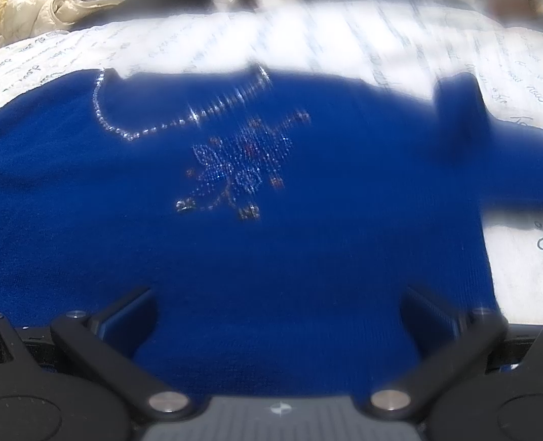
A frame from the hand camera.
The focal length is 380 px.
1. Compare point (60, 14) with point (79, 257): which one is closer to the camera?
Point (79, 257).
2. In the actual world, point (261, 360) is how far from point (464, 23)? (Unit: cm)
68.0 cm.
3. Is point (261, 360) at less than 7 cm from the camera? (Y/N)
N.
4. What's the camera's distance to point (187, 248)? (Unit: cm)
16.7 cm.
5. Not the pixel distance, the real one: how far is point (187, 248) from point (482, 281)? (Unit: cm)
13.3 cm.
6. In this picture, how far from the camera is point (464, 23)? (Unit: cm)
54.8 cm.
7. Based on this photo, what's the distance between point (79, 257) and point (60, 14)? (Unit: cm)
73.2 cm.
